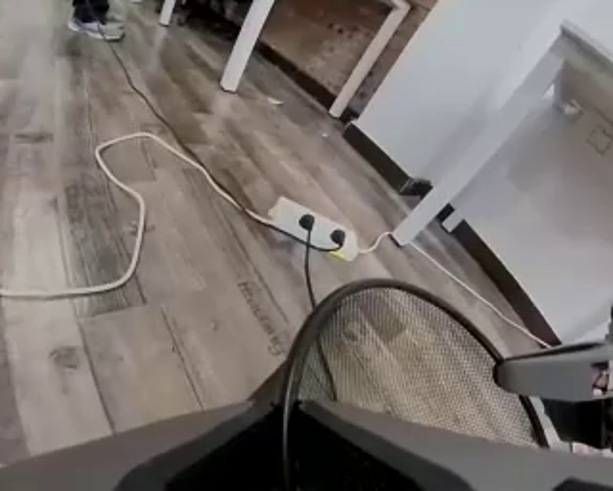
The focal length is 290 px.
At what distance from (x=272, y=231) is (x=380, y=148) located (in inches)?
35.42

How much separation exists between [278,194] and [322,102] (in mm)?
1258

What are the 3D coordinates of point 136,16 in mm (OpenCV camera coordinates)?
(-1136, -1601, 1497)

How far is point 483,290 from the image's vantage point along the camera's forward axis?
1.070 metres

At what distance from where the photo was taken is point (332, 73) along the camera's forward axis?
1667 millimetres

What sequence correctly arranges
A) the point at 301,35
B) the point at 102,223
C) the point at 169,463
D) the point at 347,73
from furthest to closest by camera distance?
the point at 301,35, the point at 347,73, the point at 102,223, the point at 169,463

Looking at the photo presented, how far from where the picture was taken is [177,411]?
0.307 meters

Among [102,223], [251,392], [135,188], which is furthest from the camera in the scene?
[135,188]

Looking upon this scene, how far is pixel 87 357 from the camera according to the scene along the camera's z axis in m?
0.287

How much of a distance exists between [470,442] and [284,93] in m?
1.744

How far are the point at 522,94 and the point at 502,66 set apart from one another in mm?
468

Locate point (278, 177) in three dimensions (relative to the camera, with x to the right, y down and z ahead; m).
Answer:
(-0.079, -0.198, 0.822)

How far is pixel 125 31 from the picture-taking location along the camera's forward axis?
117.0cm

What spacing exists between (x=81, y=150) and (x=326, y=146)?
93.4 centimetres

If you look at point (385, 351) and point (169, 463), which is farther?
point (385, 351)

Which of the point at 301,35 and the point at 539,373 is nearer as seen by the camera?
the point at 539,373

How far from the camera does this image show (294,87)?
1.747m

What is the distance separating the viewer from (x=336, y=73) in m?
1.646

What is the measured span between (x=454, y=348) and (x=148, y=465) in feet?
2.677

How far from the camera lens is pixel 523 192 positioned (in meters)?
1.056

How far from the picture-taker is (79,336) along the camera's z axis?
29.8 cm

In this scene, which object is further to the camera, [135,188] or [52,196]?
[135,188]

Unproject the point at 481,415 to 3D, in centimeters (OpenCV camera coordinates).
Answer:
(43.3, 40.8, 59.0)
